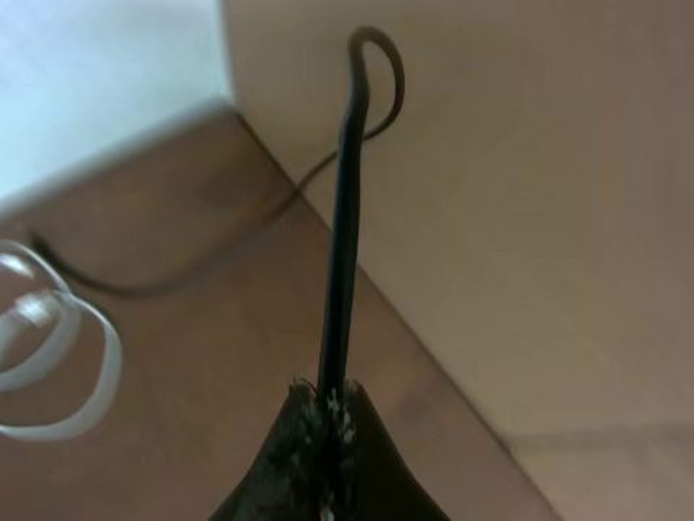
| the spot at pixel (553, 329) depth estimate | 26.0 centimetres |
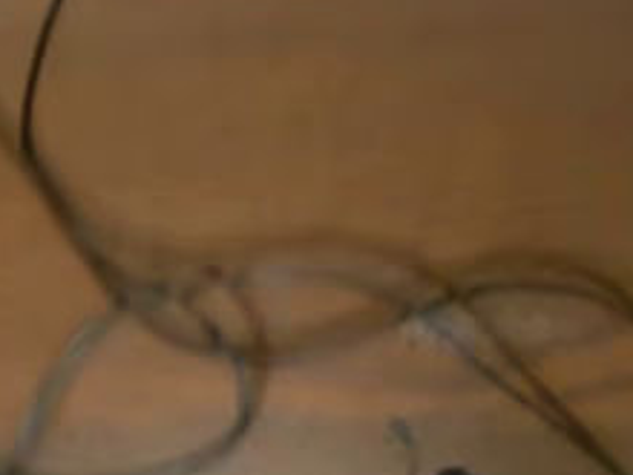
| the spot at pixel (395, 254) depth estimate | 47.3 centimetres |
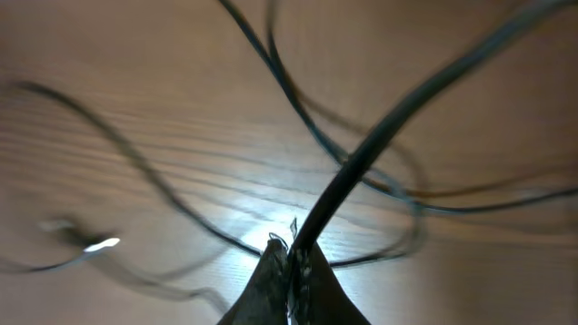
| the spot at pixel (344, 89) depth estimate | 23.7 centimetres |
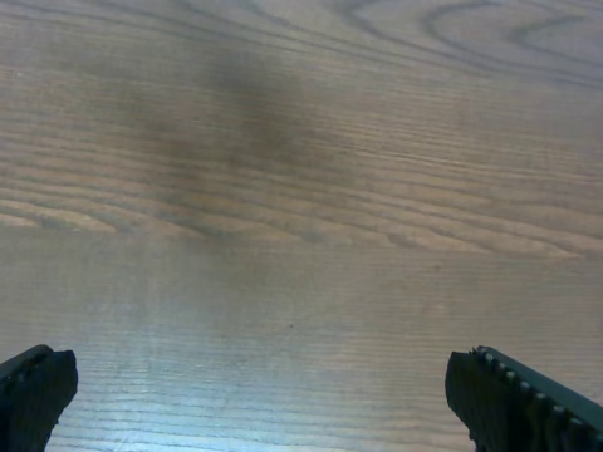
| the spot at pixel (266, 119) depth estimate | 38.1 centimetres |
